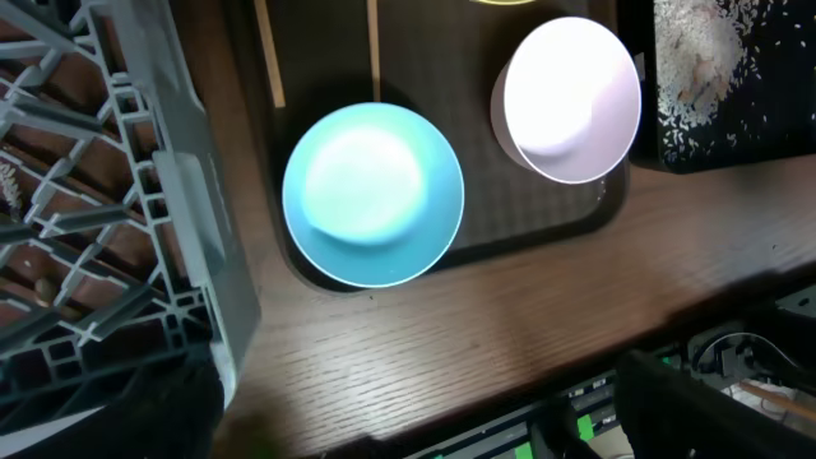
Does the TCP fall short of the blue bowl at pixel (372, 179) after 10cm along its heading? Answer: yes
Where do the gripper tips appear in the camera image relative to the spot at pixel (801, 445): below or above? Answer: above
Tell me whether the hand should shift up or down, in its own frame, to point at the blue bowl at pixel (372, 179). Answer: down
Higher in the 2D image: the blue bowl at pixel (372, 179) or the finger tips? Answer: the blue bowl at pixel (372, 179)
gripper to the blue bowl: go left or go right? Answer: left
